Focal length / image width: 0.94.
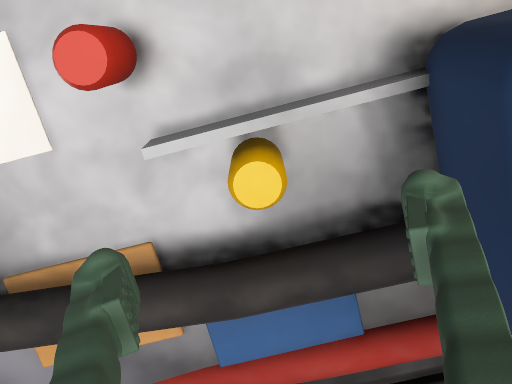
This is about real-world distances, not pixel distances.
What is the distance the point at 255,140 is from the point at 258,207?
60 mm

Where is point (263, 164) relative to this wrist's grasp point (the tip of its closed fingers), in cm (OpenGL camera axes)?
(0.1, 3.5, -13.8)

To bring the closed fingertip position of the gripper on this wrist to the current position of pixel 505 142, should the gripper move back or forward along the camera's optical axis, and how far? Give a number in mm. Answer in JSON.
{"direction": "forward", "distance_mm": 62}

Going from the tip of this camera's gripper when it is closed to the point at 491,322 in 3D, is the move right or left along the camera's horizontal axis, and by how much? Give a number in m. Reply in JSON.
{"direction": "right", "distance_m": 0.040}

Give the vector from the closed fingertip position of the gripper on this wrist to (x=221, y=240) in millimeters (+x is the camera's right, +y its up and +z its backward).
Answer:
(-32, -22, -219)

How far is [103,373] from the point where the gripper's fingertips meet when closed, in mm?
78

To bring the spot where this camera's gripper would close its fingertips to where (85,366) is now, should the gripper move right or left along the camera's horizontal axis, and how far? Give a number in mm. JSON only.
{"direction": "left", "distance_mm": 43}

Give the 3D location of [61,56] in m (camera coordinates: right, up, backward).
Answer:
(-0.117, 0.082, -0.290)

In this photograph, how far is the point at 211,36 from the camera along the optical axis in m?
0.344

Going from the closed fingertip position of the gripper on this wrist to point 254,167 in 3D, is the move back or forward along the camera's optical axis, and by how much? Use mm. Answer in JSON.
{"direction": "forward", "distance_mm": 139}

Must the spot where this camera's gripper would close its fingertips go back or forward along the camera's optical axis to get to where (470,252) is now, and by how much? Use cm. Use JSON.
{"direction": "back", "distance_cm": 6.0}

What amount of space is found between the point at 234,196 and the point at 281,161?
0.041 m

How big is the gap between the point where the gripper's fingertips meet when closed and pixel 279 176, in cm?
14.4

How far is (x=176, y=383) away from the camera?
0.428 m

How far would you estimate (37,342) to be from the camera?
1.190 ft

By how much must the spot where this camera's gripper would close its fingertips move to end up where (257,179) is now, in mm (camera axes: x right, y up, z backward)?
(-3, 25, -141)

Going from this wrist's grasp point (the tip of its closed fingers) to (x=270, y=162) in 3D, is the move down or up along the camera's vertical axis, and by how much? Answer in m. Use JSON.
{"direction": "up", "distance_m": 0.036}

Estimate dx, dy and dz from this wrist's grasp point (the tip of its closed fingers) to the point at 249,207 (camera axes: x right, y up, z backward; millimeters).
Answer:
(-8, 7, -149)

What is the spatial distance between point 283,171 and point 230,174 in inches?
1.38

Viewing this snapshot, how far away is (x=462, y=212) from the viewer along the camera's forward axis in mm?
134
